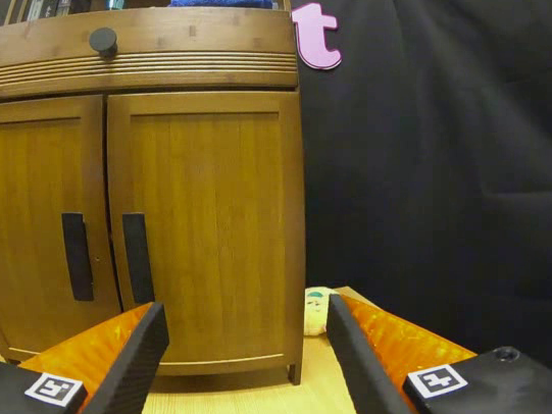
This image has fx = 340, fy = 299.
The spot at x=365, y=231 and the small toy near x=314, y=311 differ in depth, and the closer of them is the small toy near x=314, y=311.
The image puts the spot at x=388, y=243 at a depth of 116.8 cm.
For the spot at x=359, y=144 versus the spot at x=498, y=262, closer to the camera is the spot at x=498, y=262.
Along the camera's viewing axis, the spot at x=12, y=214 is 36.3 cm out.
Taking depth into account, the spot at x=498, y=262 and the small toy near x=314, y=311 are 61.6 cm apart.
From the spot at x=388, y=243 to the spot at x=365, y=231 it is 10.8 cm.
